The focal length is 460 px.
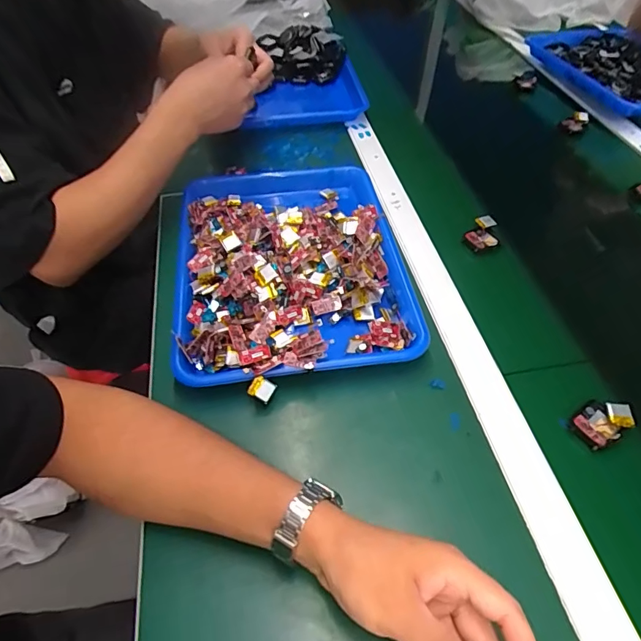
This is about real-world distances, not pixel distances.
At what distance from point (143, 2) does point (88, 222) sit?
0.561 metres

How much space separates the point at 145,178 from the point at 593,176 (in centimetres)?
93.9

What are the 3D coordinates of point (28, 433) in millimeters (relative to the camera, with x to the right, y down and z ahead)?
(-223, 86, 354)

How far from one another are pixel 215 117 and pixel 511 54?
0.832 metres

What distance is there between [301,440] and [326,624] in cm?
13.8

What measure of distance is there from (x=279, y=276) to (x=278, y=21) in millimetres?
667

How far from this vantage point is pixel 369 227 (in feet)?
1.786

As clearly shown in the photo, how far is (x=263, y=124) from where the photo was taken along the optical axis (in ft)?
2.435

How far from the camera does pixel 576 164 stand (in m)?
0.967

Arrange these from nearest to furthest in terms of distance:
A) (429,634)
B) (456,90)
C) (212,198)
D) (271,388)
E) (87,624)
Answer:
1. (429,634)
2. (271,388)
3. (87,624)
4. (212,198)
5. (456,90)

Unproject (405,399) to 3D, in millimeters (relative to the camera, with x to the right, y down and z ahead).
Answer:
(81, 75, 440)

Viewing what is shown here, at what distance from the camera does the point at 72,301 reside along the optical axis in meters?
0.672

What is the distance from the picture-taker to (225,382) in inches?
16.65

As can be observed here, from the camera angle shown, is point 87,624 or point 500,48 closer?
point 87,624

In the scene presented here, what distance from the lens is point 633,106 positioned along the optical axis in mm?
741

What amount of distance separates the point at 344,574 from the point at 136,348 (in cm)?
59.3

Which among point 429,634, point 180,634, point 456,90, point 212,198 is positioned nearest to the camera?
point 429,634

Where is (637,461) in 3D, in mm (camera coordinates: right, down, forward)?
(348, 155, 509)

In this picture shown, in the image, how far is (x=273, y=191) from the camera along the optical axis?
24.77 inches

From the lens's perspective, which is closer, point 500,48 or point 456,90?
point 500,48

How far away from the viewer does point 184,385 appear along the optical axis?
0.429 metres

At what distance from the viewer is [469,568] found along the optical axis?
28.5cm

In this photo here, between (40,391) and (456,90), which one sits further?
(456,90)
